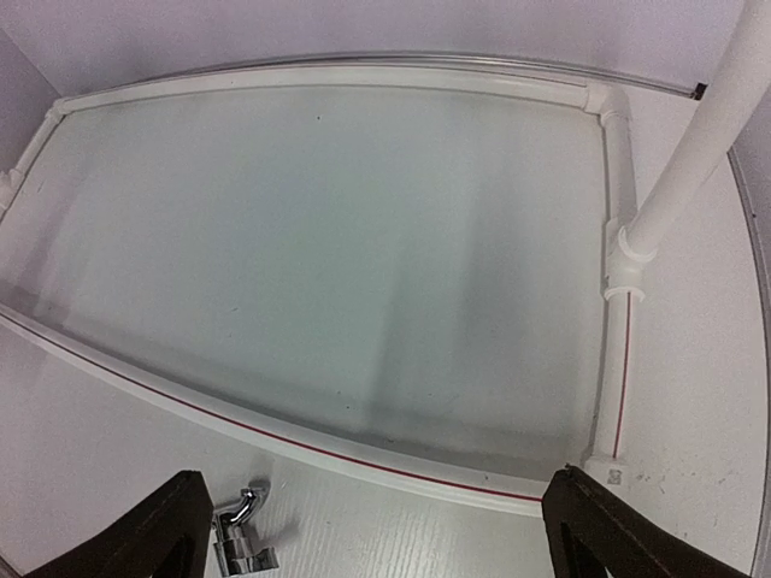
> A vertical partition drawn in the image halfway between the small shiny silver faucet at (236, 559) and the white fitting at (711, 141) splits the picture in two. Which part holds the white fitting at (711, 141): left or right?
right
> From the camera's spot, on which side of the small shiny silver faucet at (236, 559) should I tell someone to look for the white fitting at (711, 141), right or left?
right
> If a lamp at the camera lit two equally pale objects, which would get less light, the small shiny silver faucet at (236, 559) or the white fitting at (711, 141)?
the small shiny silver faucet
